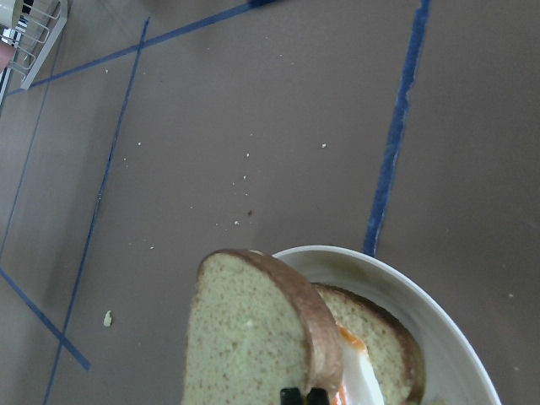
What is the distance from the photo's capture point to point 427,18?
0.789 ft

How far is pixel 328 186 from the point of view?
26.5cm

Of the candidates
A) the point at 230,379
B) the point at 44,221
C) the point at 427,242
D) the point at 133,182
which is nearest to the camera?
the point at 230,379

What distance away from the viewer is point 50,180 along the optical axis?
670mm

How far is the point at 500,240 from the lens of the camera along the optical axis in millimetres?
188

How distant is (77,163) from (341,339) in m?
0.54

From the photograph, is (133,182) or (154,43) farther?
(154,43)

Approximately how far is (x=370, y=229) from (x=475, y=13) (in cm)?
13.7

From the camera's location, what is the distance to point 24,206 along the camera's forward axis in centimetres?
75.0

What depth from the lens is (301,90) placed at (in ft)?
0.99

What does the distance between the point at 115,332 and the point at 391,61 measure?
14.69 inches

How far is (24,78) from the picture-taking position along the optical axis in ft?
3.04

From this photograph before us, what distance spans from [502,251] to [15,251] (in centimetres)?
80.1

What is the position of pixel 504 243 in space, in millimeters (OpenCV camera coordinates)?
(112, 20, 187)

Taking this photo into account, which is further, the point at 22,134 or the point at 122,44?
the point at 22,134

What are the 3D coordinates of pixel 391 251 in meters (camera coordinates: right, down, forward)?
(0.069, 0.029, 0.225)

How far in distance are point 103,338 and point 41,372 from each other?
0.576 ft

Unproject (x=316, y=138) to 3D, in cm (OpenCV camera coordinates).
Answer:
(3.3, -4.5, 28.1)

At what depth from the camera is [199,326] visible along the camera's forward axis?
0.18m

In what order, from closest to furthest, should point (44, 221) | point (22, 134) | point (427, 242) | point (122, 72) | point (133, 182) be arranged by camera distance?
point (427, 242)
point (133, 182)
point (122, 72)
point (44, 221)
point (22, 134)

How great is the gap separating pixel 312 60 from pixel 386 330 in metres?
0.20

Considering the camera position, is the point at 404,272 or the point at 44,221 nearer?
the point at 404,272

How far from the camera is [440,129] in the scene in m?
0.22
